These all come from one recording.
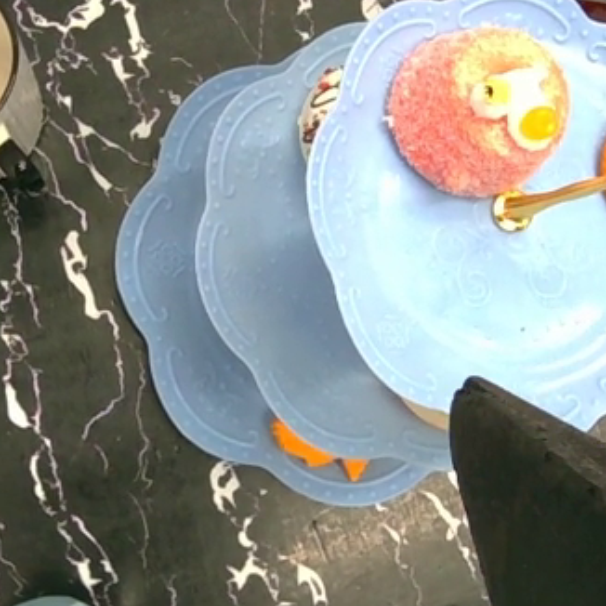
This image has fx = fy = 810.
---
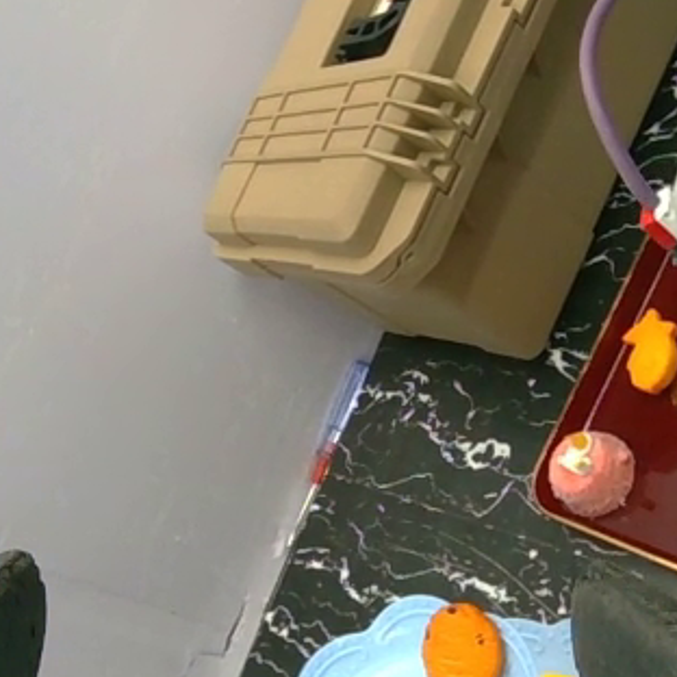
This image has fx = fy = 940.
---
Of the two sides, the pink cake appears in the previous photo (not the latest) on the right.
